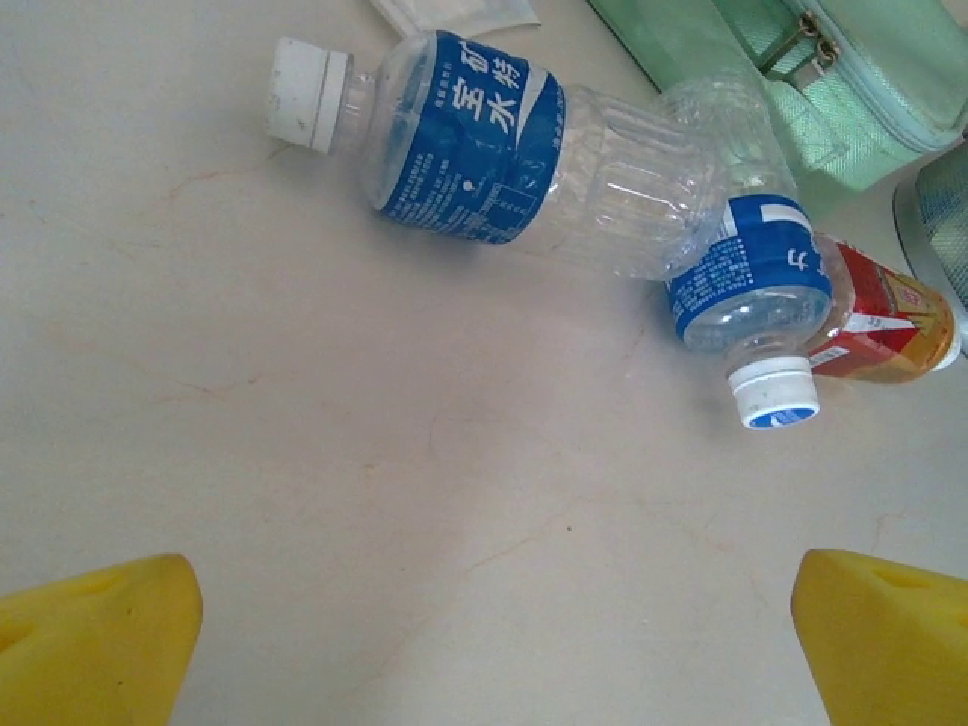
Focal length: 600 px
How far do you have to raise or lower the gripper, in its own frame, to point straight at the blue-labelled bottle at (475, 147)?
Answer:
Up: 0.053 m
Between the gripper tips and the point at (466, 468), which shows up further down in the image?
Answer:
The gripper tips
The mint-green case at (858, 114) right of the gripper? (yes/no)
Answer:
Yes
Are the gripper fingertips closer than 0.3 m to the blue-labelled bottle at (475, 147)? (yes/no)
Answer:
Yes
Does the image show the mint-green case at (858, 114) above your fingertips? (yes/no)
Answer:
Yes
